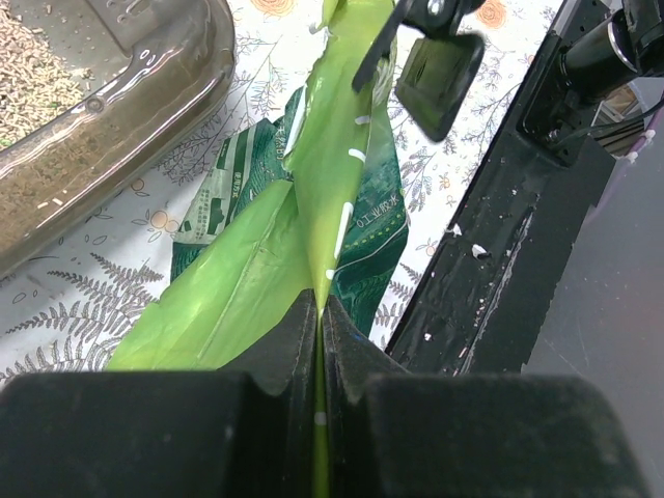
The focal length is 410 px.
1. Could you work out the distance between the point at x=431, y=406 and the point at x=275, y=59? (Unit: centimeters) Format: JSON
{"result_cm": 34.9}
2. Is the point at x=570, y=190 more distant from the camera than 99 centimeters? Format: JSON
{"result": false}
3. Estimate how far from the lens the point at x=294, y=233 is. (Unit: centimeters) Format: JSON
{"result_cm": 16.0}
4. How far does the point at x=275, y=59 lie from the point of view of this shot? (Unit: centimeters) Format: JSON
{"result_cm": 33.2}
